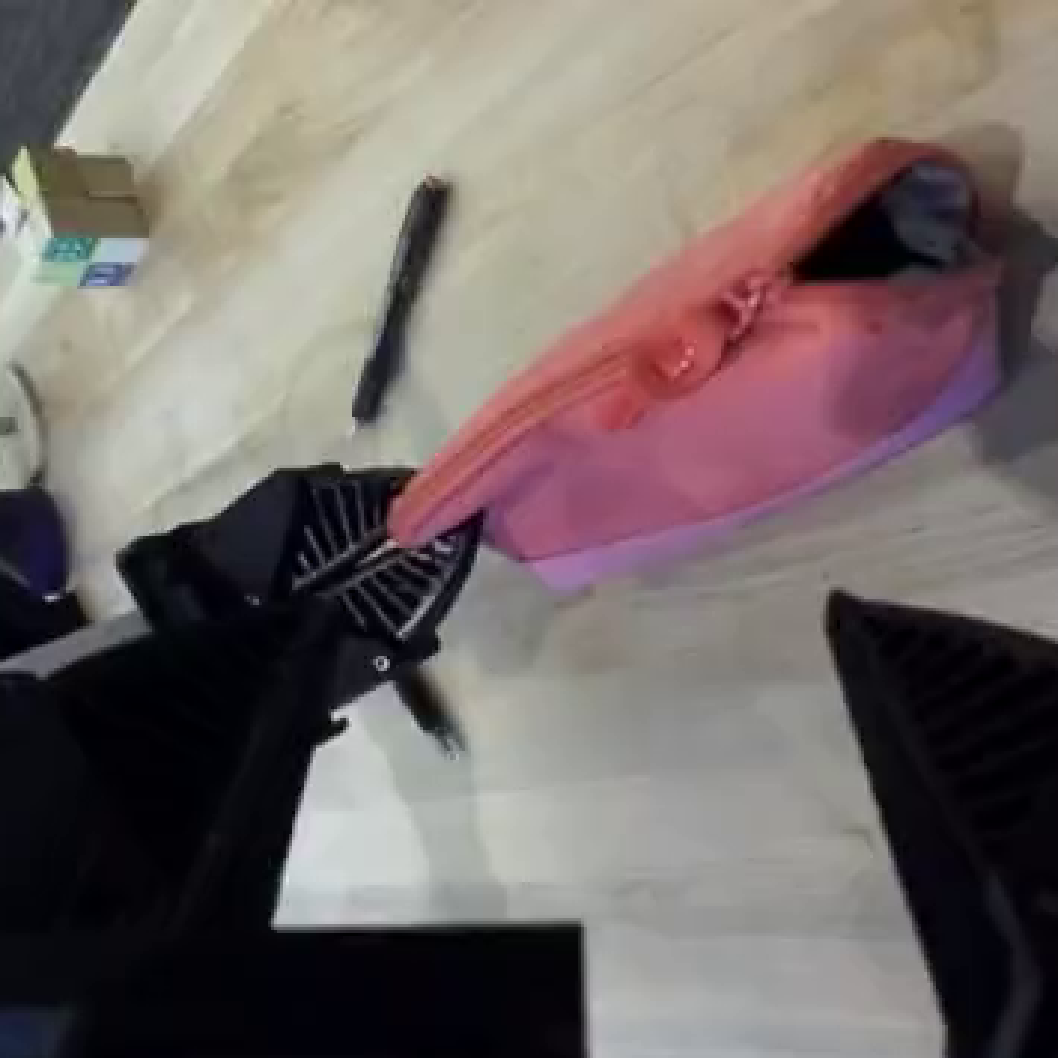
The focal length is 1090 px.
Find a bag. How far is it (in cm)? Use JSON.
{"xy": [749, 377], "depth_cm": 28.1}
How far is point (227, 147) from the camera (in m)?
0.607
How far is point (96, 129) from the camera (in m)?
0.723
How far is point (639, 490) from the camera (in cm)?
34.6
